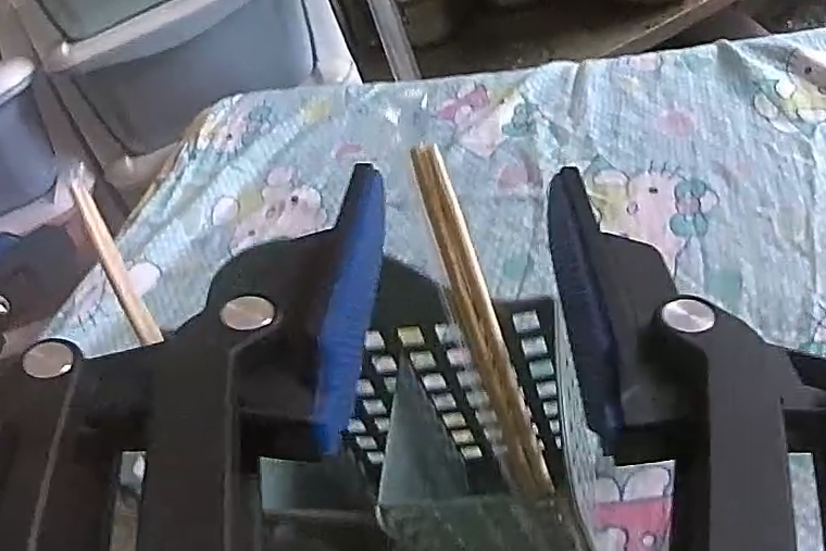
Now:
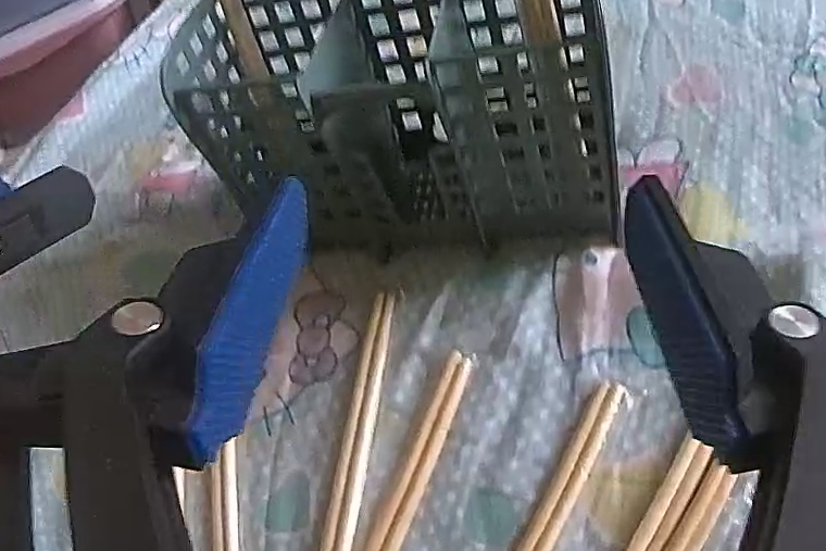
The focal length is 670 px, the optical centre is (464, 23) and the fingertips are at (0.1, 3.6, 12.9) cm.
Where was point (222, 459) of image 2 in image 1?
out of view
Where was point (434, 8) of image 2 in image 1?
[389, 379]
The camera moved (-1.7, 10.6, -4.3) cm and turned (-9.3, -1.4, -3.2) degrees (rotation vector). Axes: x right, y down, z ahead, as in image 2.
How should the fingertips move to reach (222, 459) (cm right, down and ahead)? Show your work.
Match in image 1: out of view, so can't triangulate
Depth by eye ≈ 21.1 cm
Right of the camera ≈ -9.6 cm
Down from the camera ≈ 17.3 cm
Offset = (right, down, depth) − fingertips = (-9.6, 17.3, 21.1) − (0.1, 3.6, 12.9) = (-9.7, 13.7, 8.2) cm
Between the fingers? no
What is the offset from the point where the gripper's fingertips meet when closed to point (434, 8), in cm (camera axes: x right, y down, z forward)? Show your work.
Match in image 1: (389, 379)
Lens distortion: too large to triangulate
Depth by eye ≈ 30.1 cm
Right of the camera = (x − centre x) × depth ÷ focal length = (434 − 464) × 30.1 ÷ 670 = -1.3 cm
Down from the camera = (y − centre y) × depth ÷ focal length = (8 − 23) × 30.1 ÷ 670 = -0.7 cm
Offset = (right, down, depth) − fingertips = (-1.3, -0.7, 30.1) − (0.1, 3.6, 12.9) = (-1.4, -4.3, 17.2) cm
Between the fingers? no
